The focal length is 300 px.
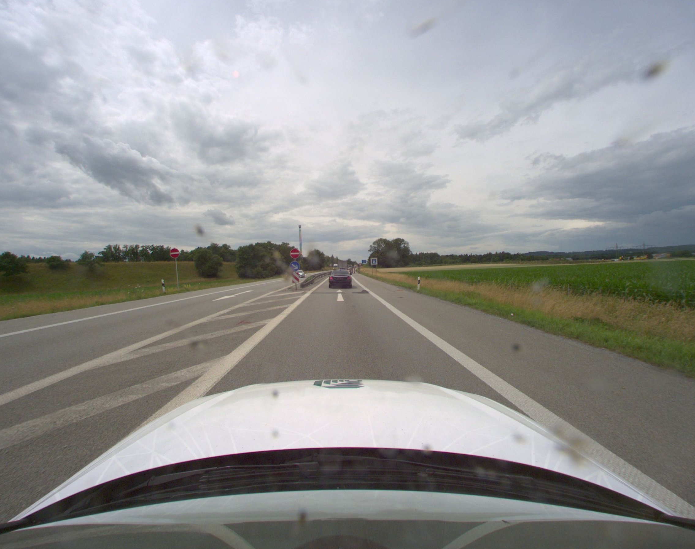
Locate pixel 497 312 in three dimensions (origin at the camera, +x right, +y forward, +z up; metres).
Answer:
(4.84, 9.95, -1.21)

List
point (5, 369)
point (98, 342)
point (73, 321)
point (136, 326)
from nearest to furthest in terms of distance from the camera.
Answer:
1. point (5, 369)
2. point (98, 342)
3. point (136, 326)
4. point (73, 321)

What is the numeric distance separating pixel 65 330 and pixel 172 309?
4147mm

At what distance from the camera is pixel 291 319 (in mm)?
8942

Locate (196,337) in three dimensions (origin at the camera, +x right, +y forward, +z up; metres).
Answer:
(-3.45, 6.62, -1.39)

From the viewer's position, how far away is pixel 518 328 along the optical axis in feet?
25.4

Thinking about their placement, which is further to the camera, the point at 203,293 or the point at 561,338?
the point at 203,293

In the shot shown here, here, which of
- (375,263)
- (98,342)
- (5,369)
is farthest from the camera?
(375,263)

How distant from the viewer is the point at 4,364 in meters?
4.57

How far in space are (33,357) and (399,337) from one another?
683 centimetres

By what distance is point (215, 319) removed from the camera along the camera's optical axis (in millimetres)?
9076

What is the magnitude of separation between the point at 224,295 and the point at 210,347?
12.9m

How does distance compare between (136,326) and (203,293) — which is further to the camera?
(203,293)

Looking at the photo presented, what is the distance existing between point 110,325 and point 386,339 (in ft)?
25.1

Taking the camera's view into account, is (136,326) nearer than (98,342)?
No

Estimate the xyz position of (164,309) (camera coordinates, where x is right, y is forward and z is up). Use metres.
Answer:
(-7.08, 11.18, -1.33)

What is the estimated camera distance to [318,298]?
616 inches

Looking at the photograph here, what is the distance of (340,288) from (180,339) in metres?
17.6

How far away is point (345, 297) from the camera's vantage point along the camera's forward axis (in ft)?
52.2

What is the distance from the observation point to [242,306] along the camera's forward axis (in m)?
12.2

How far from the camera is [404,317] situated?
945cm

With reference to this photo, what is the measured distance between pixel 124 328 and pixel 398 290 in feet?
55.3

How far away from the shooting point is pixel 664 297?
533 inches
